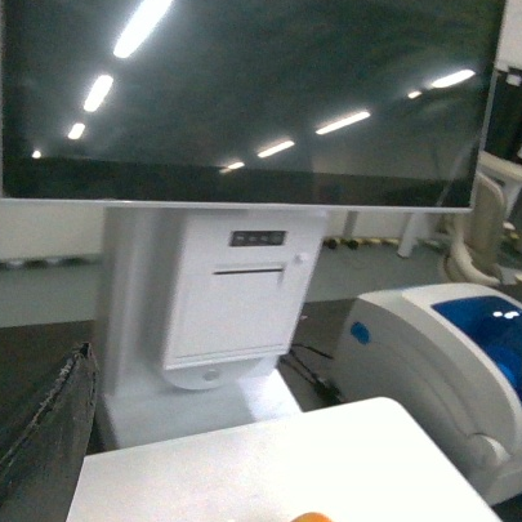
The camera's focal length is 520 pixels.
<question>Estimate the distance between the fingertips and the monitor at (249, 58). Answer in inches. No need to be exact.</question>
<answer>11 inches.</answer>
